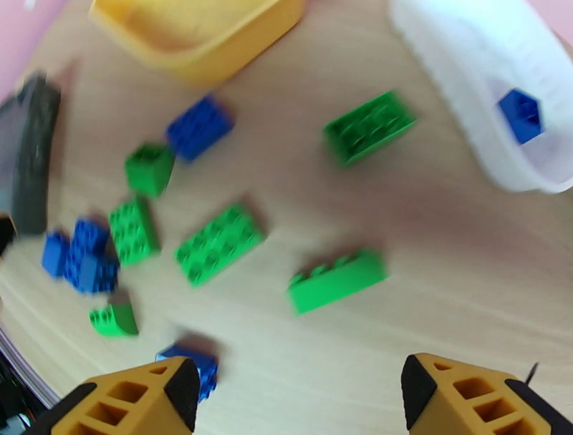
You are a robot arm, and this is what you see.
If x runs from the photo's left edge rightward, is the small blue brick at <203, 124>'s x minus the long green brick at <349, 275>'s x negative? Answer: yes
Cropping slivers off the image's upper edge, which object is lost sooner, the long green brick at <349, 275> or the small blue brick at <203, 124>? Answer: the small blue brick
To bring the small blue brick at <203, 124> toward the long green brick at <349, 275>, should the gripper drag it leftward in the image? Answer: no
